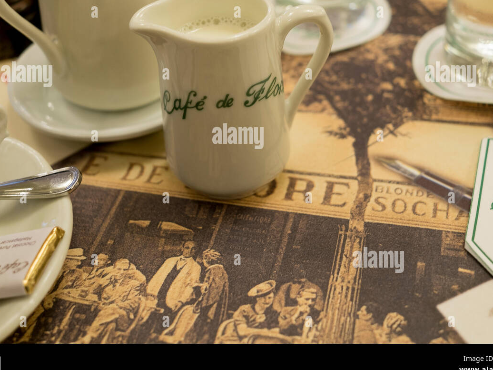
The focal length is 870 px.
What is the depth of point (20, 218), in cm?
37.4
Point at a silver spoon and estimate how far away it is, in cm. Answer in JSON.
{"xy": [36, 185], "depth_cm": 37.5}
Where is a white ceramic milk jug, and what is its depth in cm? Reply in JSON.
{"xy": [227, 84], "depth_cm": 36.2}
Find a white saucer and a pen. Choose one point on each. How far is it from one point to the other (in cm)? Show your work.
White saucer: pixel (74, 115), depth ≈ 43.9 cm
Pen: pixel (432, 182), depth ≈ 39.8 cm
Difference in the image plane ≈ 17.4 cm
Depth difference = 43.9 - 39.8 = 4.1 cm
Distance = sqrt(difference in the image plane^2 + depth difference^2) = sqrt(17.4^2 + 4.1^2) = 17.9 cm
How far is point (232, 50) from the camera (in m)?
0.35
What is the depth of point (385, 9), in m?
0.51
